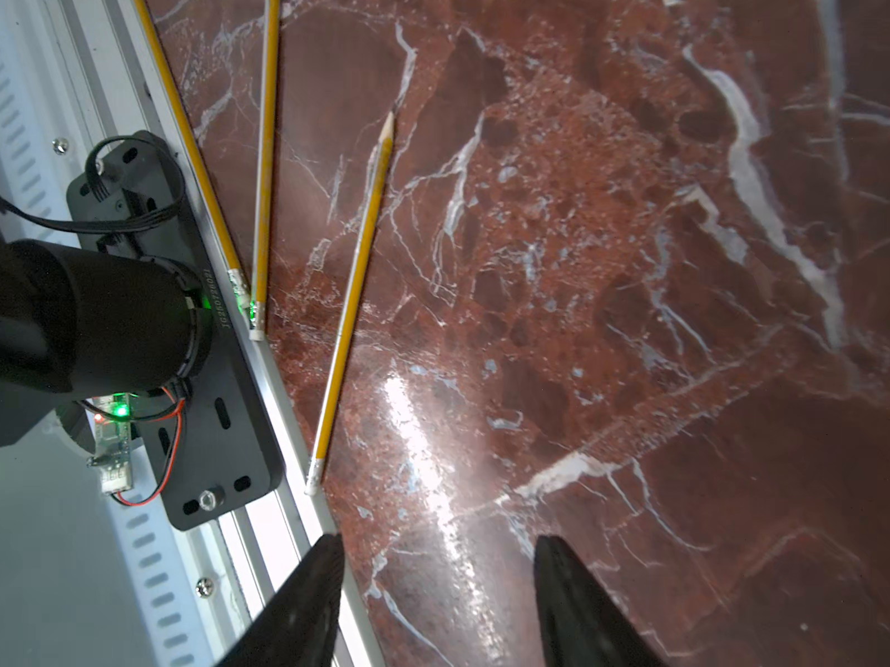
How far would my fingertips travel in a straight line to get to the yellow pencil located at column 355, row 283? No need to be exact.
I estimate 0.12 metres.
